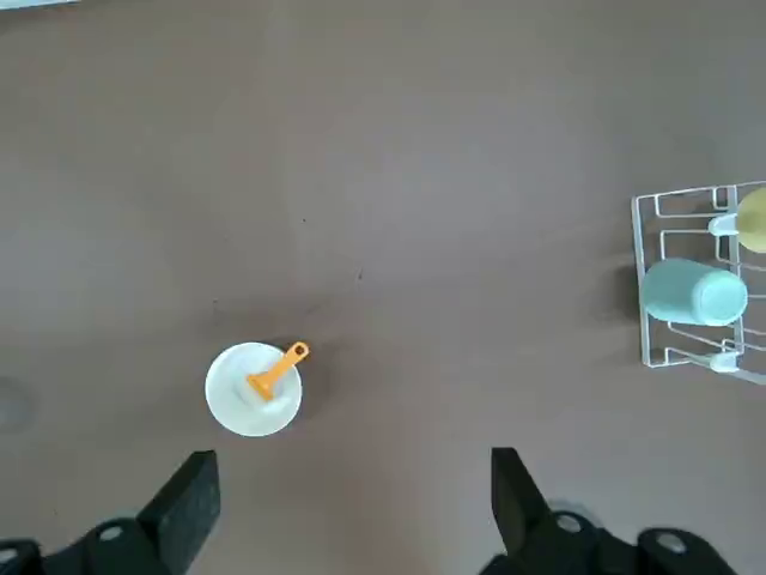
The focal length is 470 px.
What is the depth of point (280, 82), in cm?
58.1
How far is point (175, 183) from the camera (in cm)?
58.9
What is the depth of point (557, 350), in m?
0.624
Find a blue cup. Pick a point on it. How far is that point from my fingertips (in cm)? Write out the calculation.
Where the fingertips would meet: pixel (359, 452), depth ≈ 15.6 cm
Blue cup: pixel (682, 290), depth ≈ 50.5 cm
Ahead = object depth − fingertip depth = 50.5 − 15.6 = 34.9 cm
Right of the fingertips ≈ 33.6 cm
Down from the fingertips ≈ -5.3 cm
Straight-line distance = √(ahead² + right² + down²) = √(34.9² + 33.6² + (-5.3)²) = 48.7 cm
